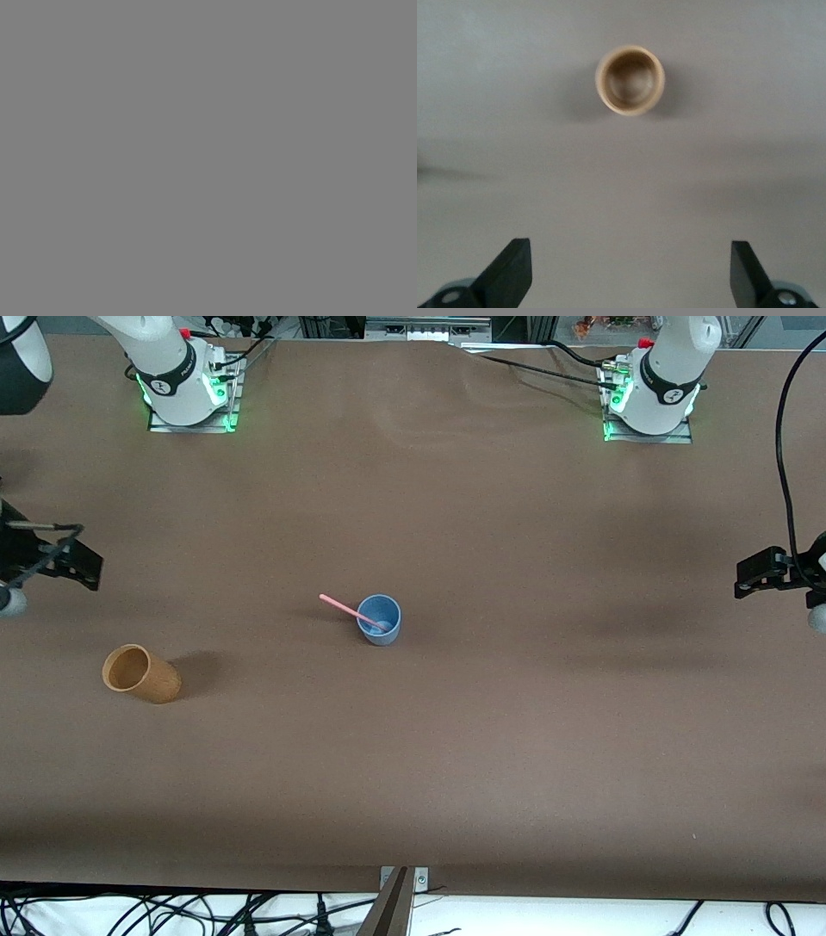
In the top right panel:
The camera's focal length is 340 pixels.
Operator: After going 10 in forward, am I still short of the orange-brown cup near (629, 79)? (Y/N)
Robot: Y.
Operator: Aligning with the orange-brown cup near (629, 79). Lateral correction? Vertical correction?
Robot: 1.1 in to the left / 3.4 in up.
